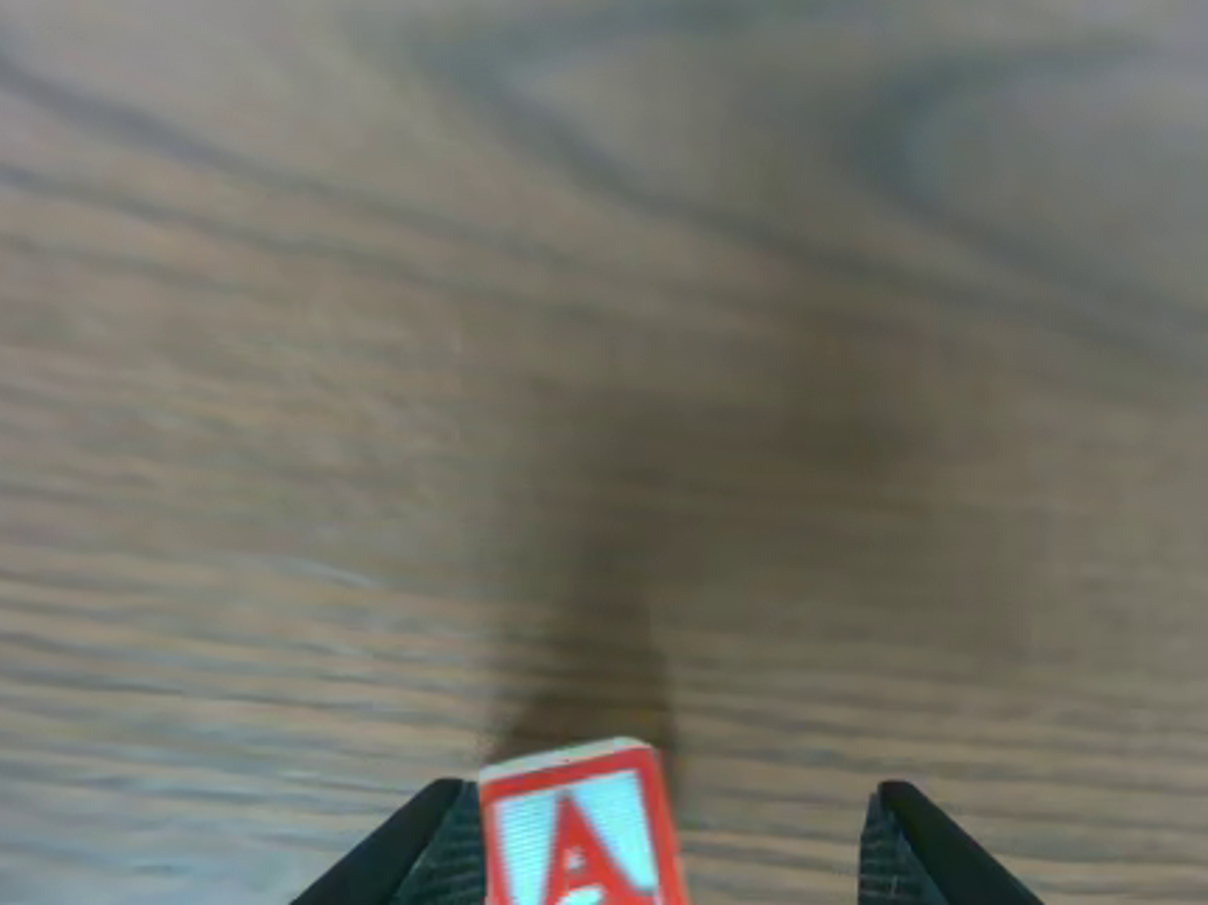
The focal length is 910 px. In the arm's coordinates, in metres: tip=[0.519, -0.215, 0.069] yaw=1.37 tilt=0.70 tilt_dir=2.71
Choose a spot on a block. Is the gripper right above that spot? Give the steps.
Block: at (578, 861)
Where the gripper would land: (605, 790)
Gap right in the picture ≈ -0.004 m
Gap up in the picture ≈ -0.010 m
Picture right, in the arm's axes = (cos(yaw), sin(yaw)) = (cos(1.37), sin(1.37)) = (0.199, 0.980)
Picture up, in the arm's axes = (-sin(yaw), cos(yaw)) = (-0.980, 0.199)
Move = gap right × picture right + gap up × picture up = -0.004 × (0.199, 0.980) + (-0.010) × (-0.980, 0.199) = (0.009, -0.006) m
Target = tip + move = (0.519, -0.215) + (0.009, -0.006) = (0.528, -0.221) m
Length of the move = √(0.009² + (-0.006)²) = 0.011 m
Lined up (within 0.02 m)? 0.011 < 0.02, so yes
